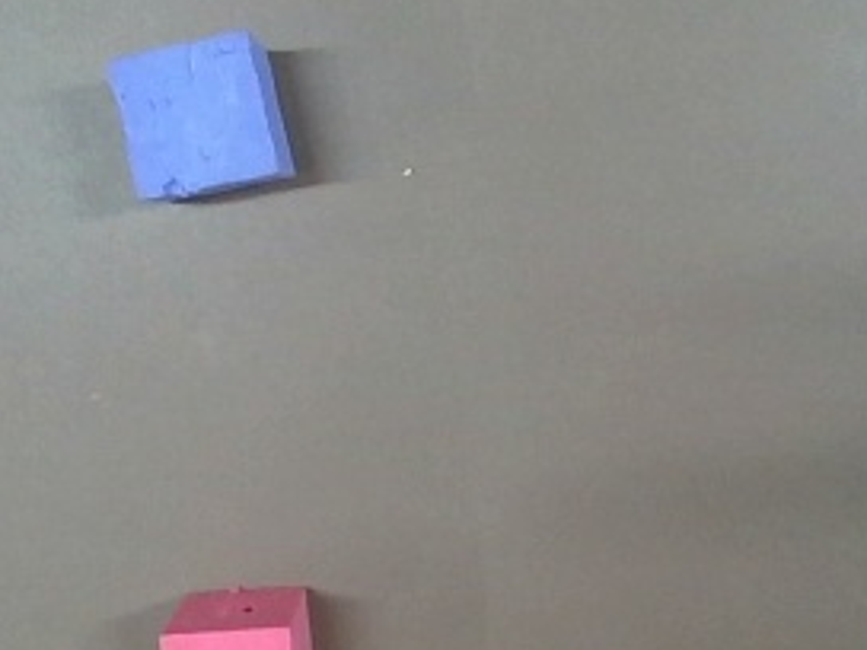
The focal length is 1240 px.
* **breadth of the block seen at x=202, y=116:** 65 mm
